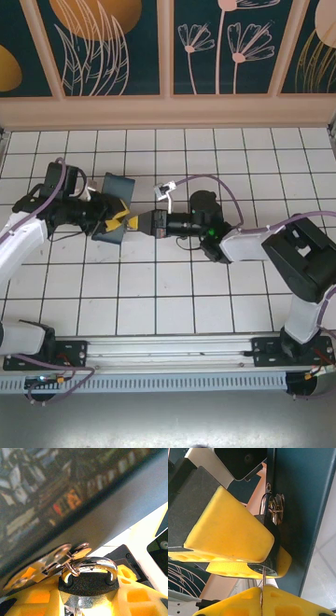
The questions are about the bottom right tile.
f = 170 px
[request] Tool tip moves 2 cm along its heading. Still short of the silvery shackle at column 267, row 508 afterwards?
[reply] Yes
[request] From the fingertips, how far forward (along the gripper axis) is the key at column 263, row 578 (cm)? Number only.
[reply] 0.8
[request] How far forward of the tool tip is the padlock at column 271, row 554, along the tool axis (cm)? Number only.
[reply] 1.0
